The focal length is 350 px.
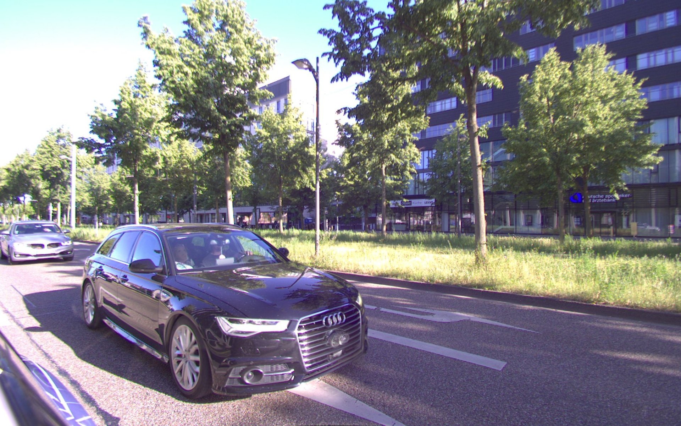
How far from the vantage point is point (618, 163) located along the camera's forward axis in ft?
85.7

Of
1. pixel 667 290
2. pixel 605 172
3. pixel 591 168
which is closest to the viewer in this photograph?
pixel 667 290

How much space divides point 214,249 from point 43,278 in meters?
6.64

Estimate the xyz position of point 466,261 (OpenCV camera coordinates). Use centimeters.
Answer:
(353, 129, 951)

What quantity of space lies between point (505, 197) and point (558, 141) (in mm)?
30140

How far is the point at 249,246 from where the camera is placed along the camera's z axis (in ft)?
16.6

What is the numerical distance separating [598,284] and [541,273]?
42.7 inches

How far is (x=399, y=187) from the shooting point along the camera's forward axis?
36.8 m

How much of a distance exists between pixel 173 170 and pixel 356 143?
86.0ft

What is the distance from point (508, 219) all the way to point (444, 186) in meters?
18.0

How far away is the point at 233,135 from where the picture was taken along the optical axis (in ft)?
45.9

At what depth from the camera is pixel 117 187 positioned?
184 ft

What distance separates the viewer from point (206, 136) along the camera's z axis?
47.5 ft

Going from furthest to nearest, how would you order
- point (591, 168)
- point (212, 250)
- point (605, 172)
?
point (591, 168) → point (605, 172) → point (212, 250)

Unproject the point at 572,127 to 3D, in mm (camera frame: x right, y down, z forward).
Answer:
(10211, -3531, 15239)

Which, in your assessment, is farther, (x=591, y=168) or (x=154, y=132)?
(x=591, y=168)

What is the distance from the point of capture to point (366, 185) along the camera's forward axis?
36273 millimetres

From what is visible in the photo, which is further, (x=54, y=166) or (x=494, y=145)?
(x=494, y=145)

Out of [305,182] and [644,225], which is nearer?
[305,182]

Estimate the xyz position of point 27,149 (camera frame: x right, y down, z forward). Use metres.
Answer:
(-41.98, -8.19, 48.26)

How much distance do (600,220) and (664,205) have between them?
491 cm

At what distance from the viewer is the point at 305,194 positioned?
138 feet

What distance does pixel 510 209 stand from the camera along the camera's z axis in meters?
43.9
